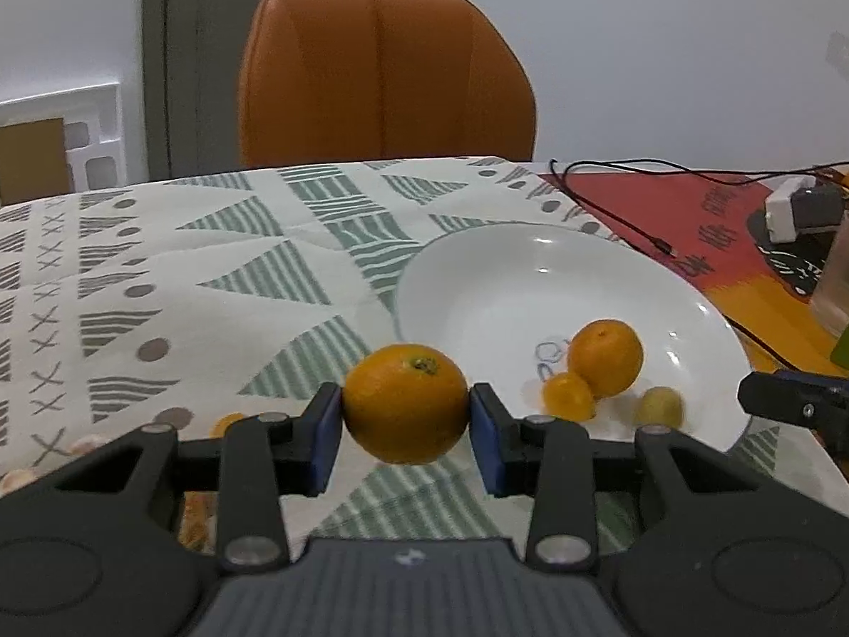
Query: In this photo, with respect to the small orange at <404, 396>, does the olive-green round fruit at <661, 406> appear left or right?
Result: Right.
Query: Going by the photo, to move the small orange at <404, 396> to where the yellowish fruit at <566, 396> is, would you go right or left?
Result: Right.
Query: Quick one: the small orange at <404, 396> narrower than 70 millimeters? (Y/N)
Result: Y.
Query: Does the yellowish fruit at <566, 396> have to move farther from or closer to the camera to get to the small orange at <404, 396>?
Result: Closer.
